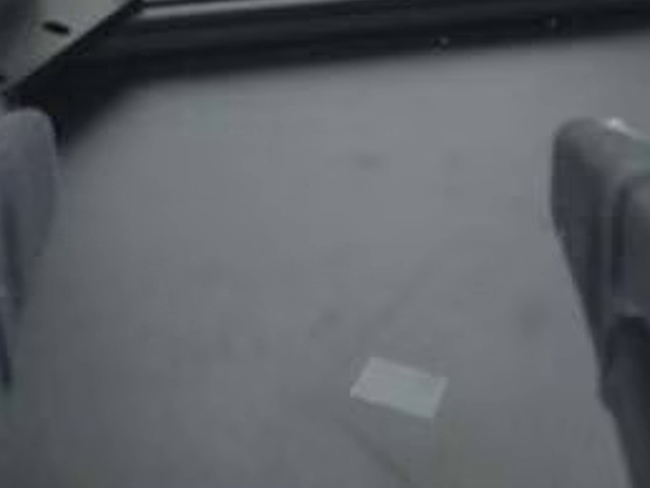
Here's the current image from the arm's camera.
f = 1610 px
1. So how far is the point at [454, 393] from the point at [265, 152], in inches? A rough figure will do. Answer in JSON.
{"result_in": 5}
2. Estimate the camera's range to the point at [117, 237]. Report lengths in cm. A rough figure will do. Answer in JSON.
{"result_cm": 56}
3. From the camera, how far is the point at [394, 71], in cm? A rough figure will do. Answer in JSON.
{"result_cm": 65}
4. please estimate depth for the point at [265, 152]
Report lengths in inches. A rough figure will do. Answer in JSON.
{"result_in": 24}
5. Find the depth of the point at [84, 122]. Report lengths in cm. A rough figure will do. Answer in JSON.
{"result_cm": 61}
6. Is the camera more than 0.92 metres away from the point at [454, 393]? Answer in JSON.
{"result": false}
